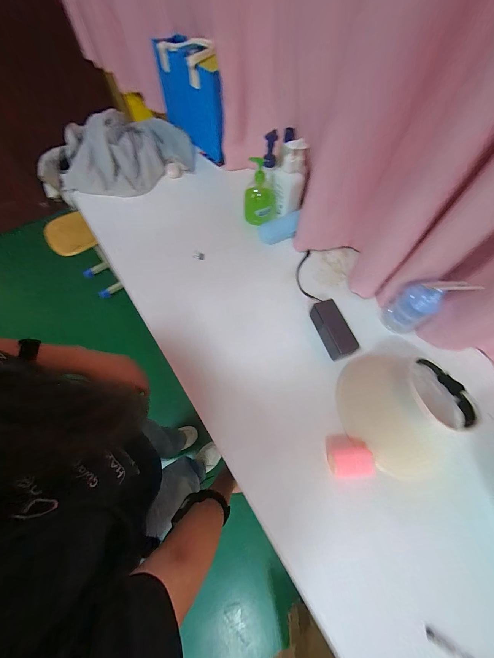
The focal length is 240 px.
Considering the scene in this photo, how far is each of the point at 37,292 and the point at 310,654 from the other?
2.46m

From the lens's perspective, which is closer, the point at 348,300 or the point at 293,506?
the point at 293,506

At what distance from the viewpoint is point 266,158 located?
0.71 m

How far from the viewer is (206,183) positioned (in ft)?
2.64

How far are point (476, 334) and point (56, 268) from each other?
7.545 feet

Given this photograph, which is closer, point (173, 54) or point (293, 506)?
point (293, 506)

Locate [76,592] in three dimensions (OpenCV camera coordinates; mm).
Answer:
(-185, 286, 258)

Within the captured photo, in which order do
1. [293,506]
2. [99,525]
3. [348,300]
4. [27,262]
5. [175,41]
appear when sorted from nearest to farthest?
[99,525], [293,506], [348,300], [175,41], [27,262]

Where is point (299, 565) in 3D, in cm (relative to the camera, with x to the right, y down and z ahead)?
(8.9, 39.9, 40.1)

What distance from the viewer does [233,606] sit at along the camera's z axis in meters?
1.00

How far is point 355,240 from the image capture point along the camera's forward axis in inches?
26.09

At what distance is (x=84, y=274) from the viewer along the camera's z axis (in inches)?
70.62

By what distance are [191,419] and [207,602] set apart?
2.488ft

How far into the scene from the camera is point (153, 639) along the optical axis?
0.785 feet

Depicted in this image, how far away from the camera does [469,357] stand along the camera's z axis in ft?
1.77

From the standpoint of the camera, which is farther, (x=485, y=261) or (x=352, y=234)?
(x=352, y=234)

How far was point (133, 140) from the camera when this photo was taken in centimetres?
78.5

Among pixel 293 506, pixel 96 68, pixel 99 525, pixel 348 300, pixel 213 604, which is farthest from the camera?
pixel 96 68

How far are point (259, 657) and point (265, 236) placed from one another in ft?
5.13

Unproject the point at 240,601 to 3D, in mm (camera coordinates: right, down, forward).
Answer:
(-26, 1156, 1008)

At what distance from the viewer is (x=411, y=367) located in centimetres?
50.3

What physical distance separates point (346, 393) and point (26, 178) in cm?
180.7

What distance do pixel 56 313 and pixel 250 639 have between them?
2.20m
